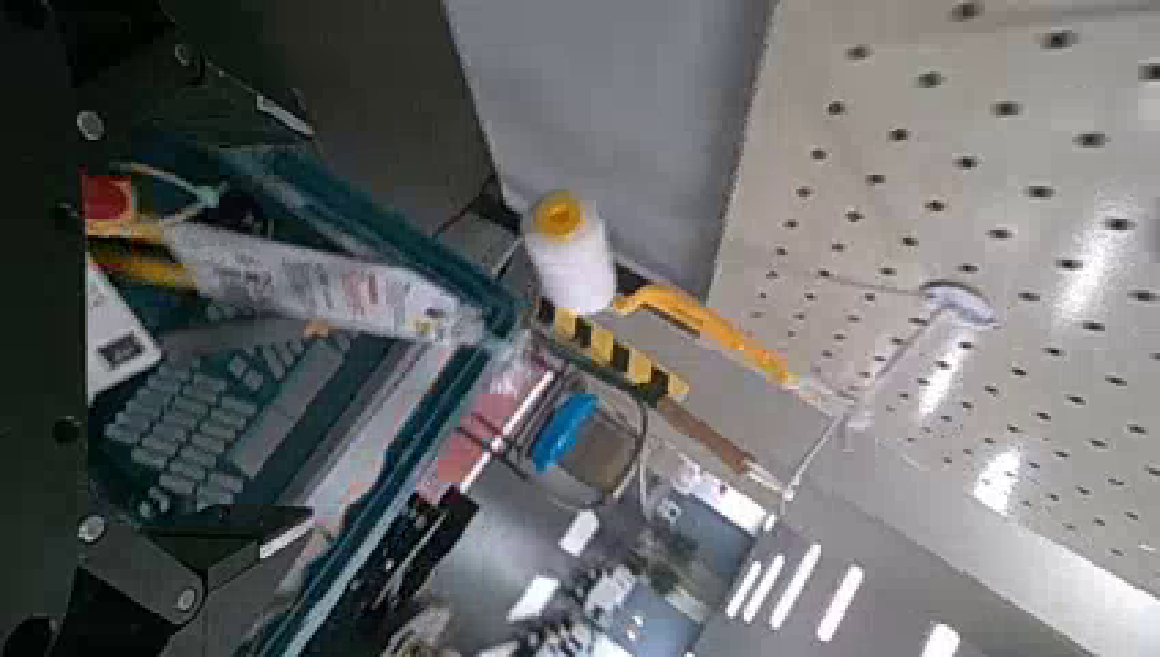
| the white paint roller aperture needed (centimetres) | 3.9 |
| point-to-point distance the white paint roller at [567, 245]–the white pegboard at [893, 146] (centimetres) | 15.5 |
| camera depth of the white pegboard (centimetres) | 26.0 |
